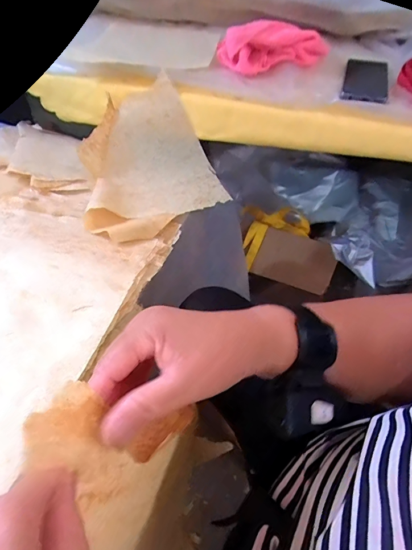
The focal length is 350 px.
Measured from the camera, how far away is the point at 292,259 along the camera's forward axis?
866 mm

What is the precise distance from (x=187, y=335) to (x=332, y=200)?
0.80 meters

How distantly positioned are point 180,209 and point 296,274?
1.308ft

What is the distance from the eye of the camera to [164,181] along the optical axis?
623 millimetres

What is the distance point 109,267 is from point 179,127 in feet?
0.97

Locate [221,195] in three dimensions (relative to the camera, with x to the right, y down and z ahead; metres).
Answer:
(0.026, -0.139, 0.614)

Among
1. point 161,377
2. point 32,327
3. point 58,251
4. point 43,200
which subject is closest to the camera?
point 161,377

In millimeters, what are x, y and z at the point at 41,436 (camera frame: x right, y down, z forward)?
(-92, 90, 196)

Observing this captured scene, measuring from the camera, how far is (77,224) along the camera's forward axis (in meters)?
0.54

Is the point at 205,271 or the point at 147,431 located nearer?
the point at 147,431

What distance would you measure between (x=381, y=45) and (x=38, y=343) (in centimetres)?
78.4

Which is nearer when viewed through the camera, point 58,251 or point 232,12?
point 58,251

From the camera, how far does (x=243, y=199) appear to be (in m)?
1.12

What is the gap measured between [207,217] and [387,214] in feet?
1.98

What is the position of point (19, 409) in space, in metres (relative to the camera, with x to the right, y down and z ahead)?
(-0.191, 0.137, 0.358)

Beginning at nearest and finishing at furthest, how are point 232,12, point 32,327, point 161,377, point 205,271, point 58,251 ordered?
1. point 161,377
2. point 32,327
3. point 58,251
4. point 205,271
5. point 232,12

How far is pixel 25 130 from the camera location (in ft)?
2.40

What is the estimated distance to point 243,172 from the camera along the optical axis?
102.6cm

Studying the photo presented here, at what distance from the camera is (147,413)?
219mm

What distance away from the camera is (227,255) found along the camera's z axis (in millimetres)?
766

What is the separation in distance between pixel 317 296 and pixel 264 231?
0.21 meters

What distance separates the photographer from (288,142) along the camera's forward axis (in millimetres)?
590

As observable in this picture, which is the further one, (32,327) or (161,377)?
(32,327)
